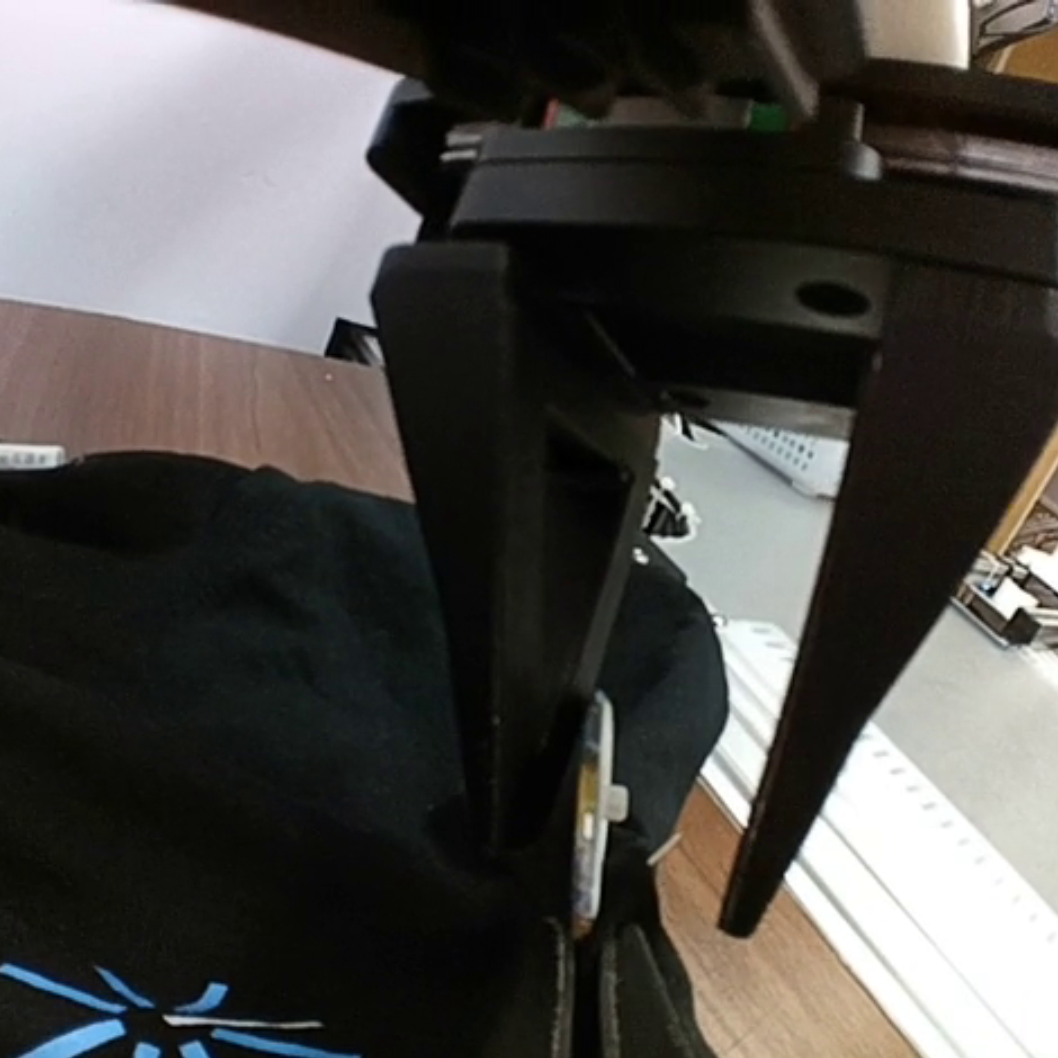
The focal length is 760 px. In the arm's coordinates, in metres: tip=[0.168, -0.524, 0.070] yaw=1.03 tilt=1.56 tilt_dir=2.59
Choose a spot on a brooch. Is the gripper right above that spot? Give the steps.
Brooch: at (590, 809)
Spot straight below the gripper: (585, 954)
Gap right in the picture ≈ -0.006 m
Gap up in the picture ≈ 0.010 m
Picture right, in the arm's axes = (cos(yaw), sin(yaw)) = (cos(1.03), sin(1.03)) = (0.515, 0.857)
Picture up, in the arm's axes = (-sin(yaw), cos(yaw)) = (-0.857, 0.515)
Move = gap right × picture right + gap up × picture up = -0.006 × (0.515, 0.857) + 0.010 × (-0.857, 0.515) = (-0.012, 0.000) m
Target = tip + move = (0.168, -0.524) + (-0.012, 0.000) = (0.156, -0.524) m
Length of the move = √((-0.012)² + 0.000²) = 0.012 m
Lined up (within 0.02 m)? 0.012 < 0.02, so yes
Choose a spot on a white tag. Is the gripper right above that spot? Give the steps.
White tag: at (19, 453)
Spot straight below the gripper: (585, 954)
Gap right in the picture ≈ -0.175 m
Gap up in the picture ≈ 0.121 m
Picture right, in the arm's axes = (cos(yaw), sin(yaw)) = (cos(1.03), sin(1.03)) = (0.515, 0.857)
Picture up, in the arm's axes = (-sin(yaw), cos(yaw)) = (-0.857, 0.515)
Move = gap right × picture right + gap up × picture up = -0.175 × (0.515, 0.857) + 0.121 × (-0.857, 0.515) = (-0.194, -0.088) m
Target = tip + move = (0.168, -0.524) + (-0.194, -0.088) = (-0.026, -0.612) m
Length of the move = √((-0.194)² + (-0.088)²) = 0.213 m
Lined up (within 0.02 m)? 0.213 ≥ 0.02, so no
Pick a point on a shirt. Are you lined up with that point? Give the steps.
Shirt: at (109, 676)
Spot straight below the gripper: (585, 954)
Gap right in the picture ≈ -0.105 m
Gap up in the picture ≈ 0.070 m
Picture right, in the arm's axes = (cos(yaw), sin(yaw)) = (cos(1.03), sin(1.03)) = (0.515, 0.857)
Picture up, in the arm's axes = (-sin(yaw), cos(yaw)) = (-0.857, 0.515)
Move = gap right × picture right + gap up × picture up = -0.105 × (0.515, 0.857) + 0.070 × (-0.857, 0.515) = (-0.114, -0.054) m
Target = tip + move = (0.168, -0.524) + (-0.114, -0.054) = (0.054, -0.578) m
Length of the move = √((-0.114)² + (-0.054)²) = 0.126 m
Lined up (within 0.02 m)? 0.126 ≥ 0.02, so no
